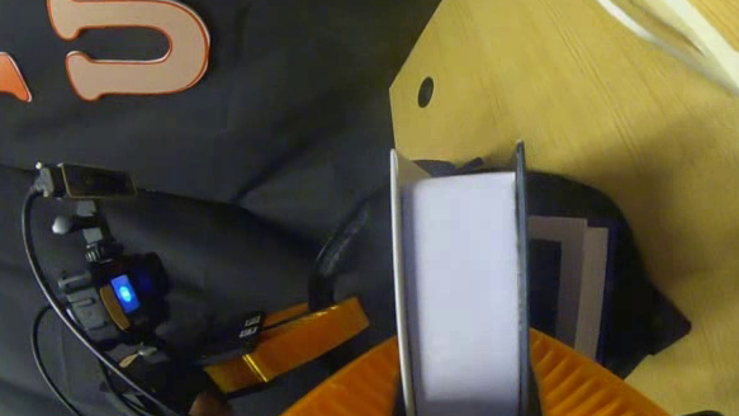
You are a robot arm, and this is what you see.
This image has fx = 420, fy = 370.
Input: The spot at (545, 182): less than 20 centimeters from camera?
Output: no
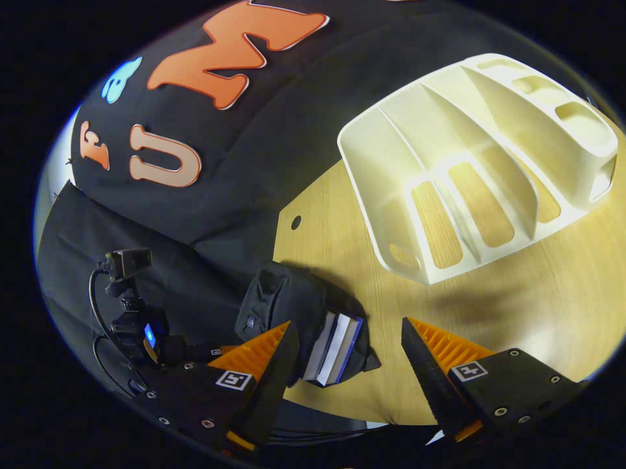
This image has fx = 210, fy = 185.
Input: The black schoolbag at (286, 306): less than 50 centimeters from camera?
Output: yes
